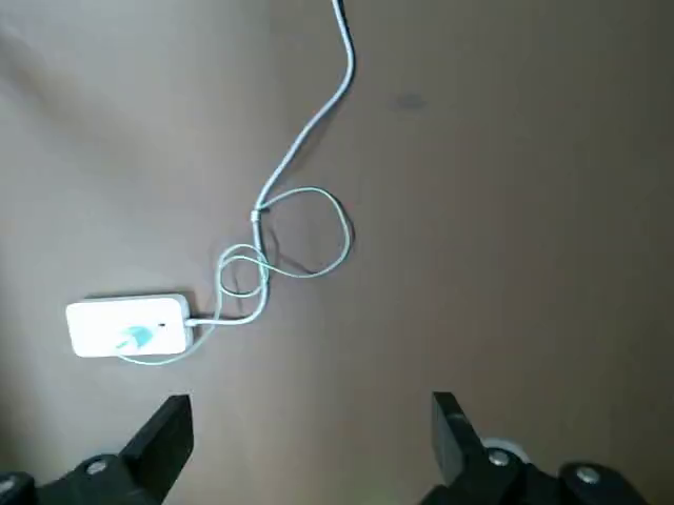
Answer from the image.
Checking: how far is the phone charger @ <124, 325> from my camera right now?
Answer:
24.5 inches
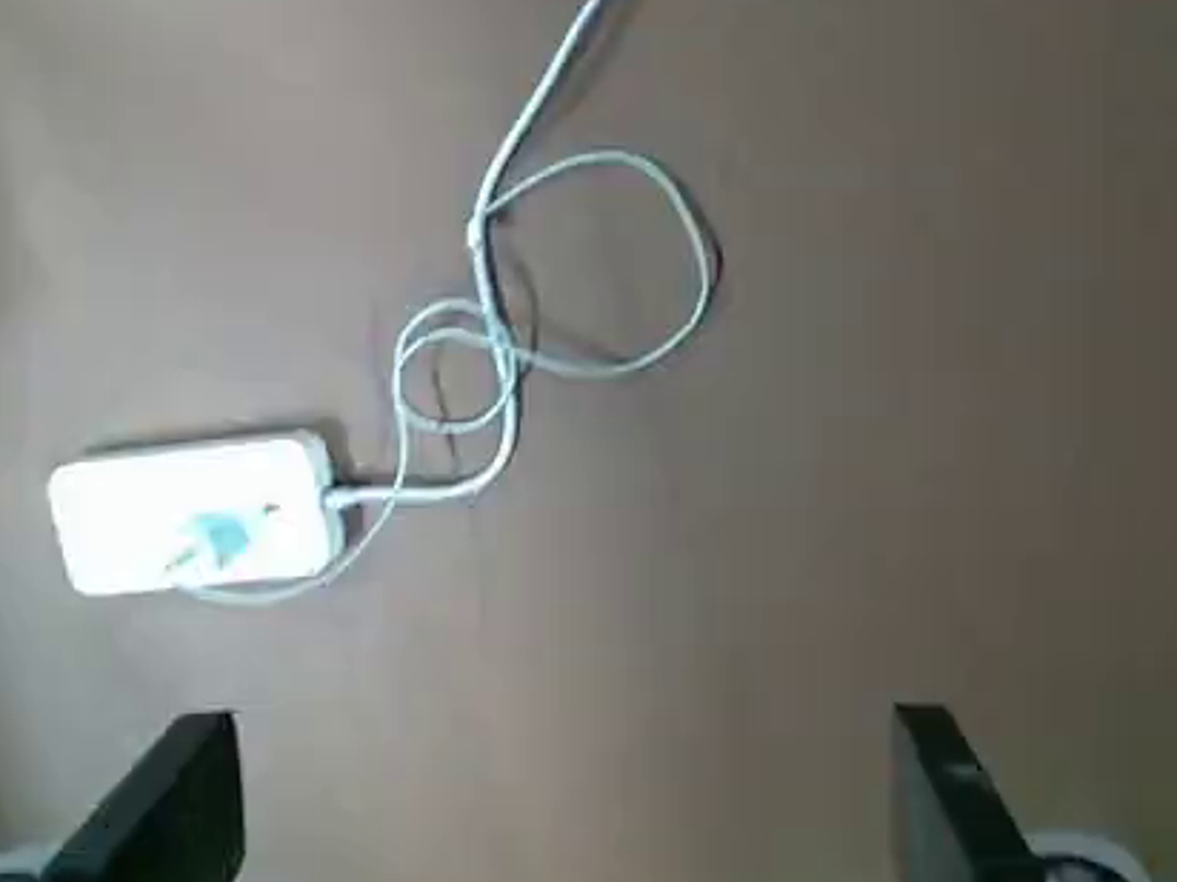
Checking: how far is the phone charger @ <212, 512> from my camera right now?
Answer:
27.6 inches
